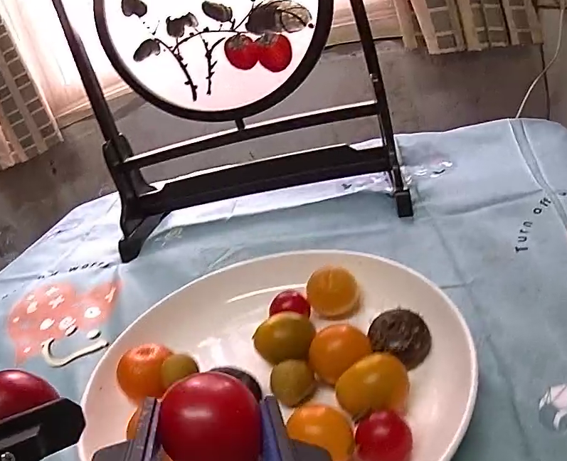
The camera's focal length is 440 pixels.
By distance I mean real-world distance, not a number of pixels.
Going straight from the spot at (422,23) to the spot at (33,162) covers 122 cm.
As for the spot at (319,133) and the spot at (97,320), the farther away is the spot at (319,133).
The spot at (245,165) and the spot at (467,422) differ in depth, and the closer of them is the spot at (467,422).
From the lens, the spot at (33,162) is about 128 cm away.
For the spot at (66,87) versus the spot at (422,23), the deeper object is the spot at (66,87).
